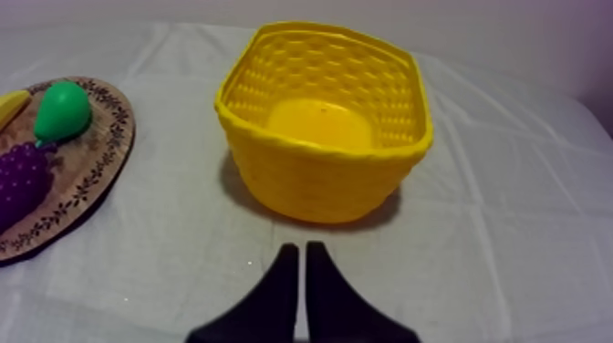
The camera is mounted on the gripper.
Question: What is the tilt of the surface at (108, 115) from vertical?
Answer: 82 degrees

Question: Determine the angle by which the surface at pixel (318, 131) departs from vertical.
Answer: 89 degrees

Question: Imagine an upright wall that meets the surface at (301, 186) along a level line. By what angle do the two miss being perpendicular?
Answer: 85 degrees

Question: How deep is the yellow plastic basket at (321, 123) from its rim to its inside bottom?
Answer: 10.3 cm

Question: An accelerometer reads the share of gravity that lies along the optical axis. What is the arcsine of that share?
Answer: 46 degrees

